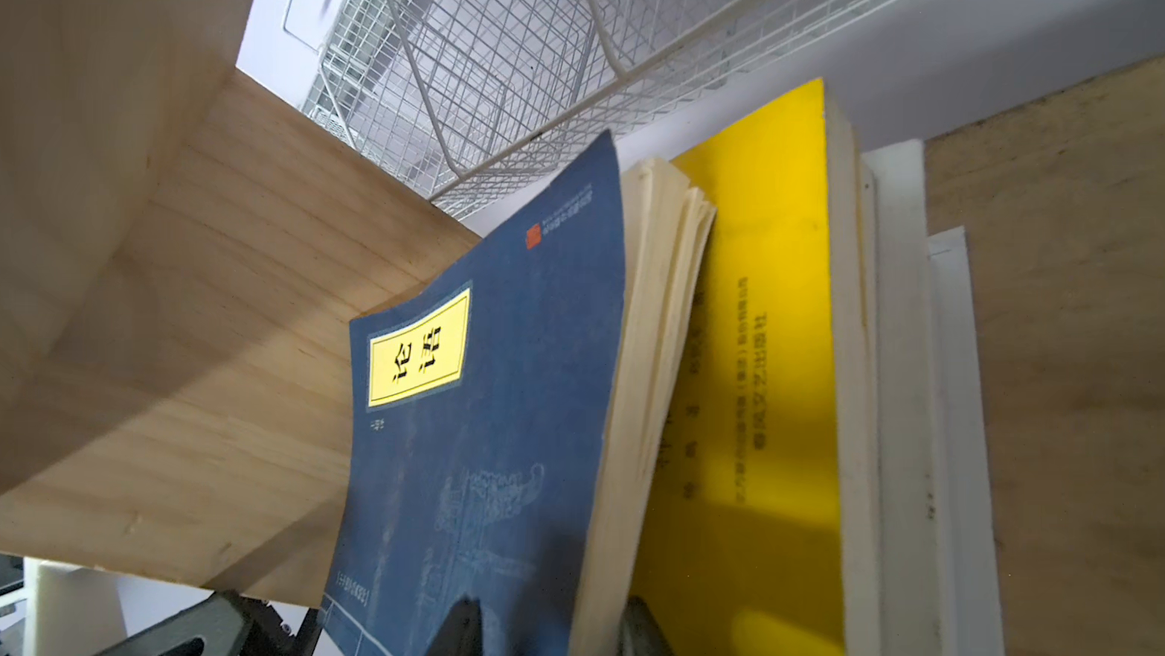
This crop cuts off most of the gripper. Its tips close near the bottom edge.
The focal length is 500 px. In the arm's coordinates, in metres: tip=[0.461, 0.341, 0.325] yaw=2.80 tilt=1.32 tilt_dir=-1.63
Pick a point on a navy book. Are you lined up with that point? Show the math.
Navy book: pixel (487, 450)
Where the gripper would land if it went straight down: (539, 625)
Gap right in the image ~ -0.010 m
Gap up in the image ~ 0.036 m
Image right, in the arm's axes = (cos(yaw), sin(yaw)) = (cos(2.80), sin(2.80)) = (-0.942, 0.335)
Image up, in the arm's axes = (-sin(yaw), cos(yaw)) = (-0.335, -0.942)
Move = gap right * image right + gap up * image up = -0.010 * (-0.942, 0.335) + 0.036 * (-0.335, -0.942) = (-0.003, -0.037) m
Target = tip + move = (0.461, 0.341) + (-0.003, -0.037) = (0.458, 0.304) m
Distance to move = sqrt((-0.003)**2 + (-0.037)**2) = 0.037 m
Lined up (within 0.02 m)? 0.037 >= 0.02, so no
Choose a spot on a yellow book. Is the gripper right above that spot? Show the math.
Yellow book: pixel (766, 372)
Where the gripper would land if it went straight down: (539, 625)
Gap right in the image ~ 0.052 m
Gap up in the image ~ 0.030 m
Image right, in the arm's axes = (cos(yaw), sin(yaw)) = (cos(2.80), sin(2.80)) = (-0.942, 0.335)
Image up, in the arm's axes = (-sin(yaw), cos(yaw)) = (-0.335, -0.942)
Move = gap right * image right + gap up * image up = 0.052 * (-0.942, 0.335) + 0.030 * (-0.335, -0.942) = (-0.059, -0.011) m
Target = tip + move = (0.461, 0.341) + (-0.059, -0.011) = (0.402, 0.330) m
Distance to move = sqrt((-0.059)**2 + (-0.011)**2) = 0.060 m
Lined up (within 0.02 m)? 0.060 >= 0.02, so no
